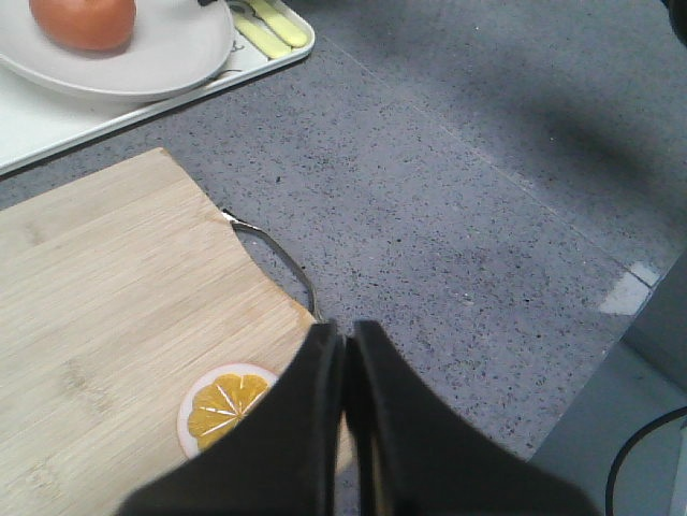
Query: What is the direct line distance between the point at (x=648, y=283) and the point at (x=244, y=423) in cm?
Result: 39.5
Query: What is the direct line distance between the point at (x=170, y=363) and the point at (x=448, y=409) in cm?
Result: 23.1
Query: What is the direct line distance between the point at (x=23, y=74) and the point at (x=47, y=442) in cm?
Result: 26.8
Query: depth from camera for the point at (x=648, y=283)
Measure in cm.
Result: 39.2
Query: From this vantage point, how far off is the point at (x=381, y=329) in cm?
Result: 11.9
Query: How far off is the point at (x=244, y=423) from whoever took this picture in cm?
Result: 7.7
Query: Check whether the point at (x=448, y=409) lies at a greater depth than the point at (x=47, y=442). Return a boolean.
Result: False
